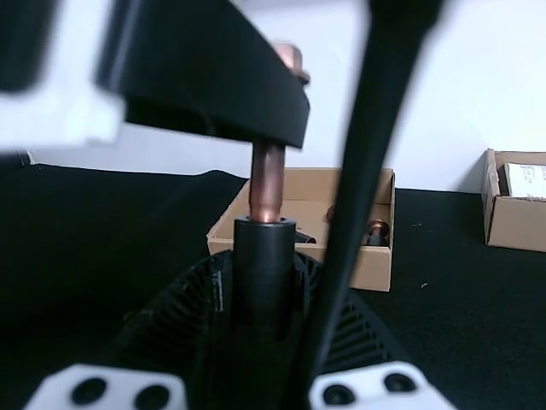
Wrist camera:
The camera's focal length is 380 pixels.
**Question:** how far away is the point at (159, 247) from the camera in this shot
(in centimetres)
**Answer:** 40.3 centimetres

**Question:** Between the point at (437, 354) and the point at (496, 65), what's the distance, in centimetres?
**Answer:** 28.3 centimetres

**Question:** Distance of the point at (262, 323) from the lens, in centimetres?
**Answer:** 11.4 centimetres

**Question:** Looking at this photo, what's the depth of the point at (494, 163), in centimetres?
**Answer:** 37.4 centimetres

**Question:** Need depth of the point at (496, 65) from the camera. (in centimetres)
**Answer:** 37.4 centimetres

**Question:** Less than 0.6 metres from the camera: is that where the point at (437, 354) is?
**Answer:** Yes

